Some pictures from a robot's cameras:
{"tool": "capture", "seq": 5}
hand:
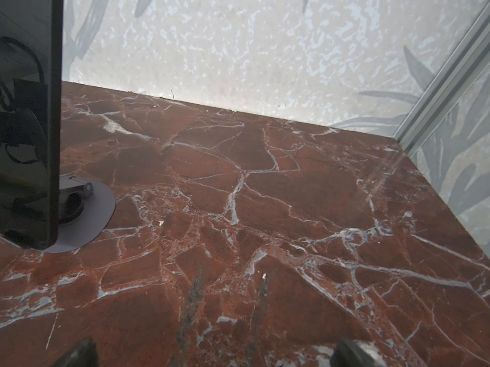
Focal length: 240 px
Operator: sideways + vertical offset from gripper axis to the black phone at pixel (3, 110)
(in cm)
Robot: 11.2cm to the left, 7.6cm up
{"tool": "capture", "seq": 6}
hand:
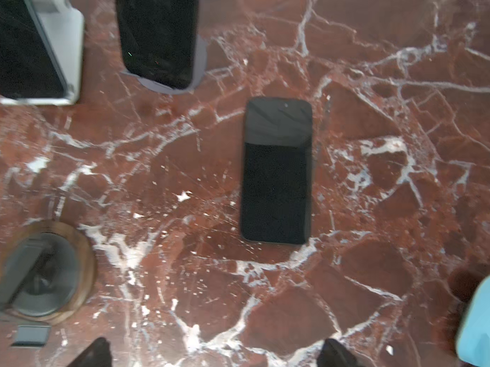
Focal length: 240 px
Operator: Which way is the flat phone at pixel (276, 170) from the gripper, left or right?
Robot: Right
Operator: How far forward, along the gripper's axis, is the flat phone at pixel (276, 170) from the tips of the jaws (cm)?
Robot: About 17.8cm
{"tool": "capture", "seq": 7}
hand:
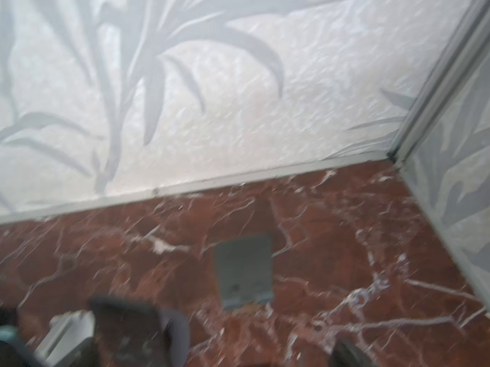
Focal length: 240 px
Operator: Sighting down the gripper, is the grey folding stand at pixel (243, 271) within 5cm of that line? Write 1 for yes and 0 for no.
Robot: 0
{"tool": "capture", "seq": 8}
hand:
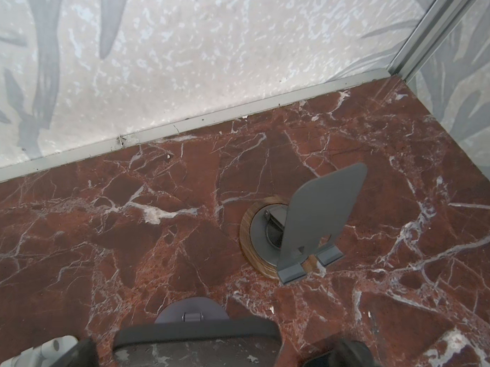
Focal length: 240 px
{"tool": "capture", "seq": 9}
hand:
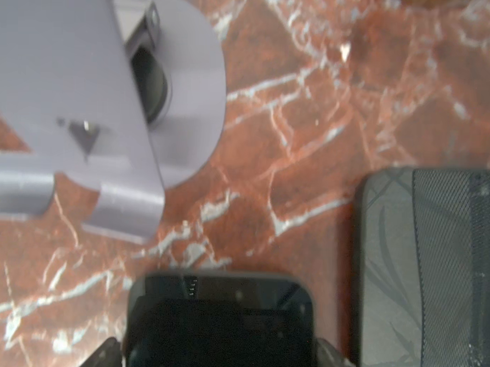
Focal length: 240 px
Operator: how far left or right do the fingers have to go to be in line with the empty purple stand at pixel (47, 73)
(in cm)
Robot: 3.0cm to the left
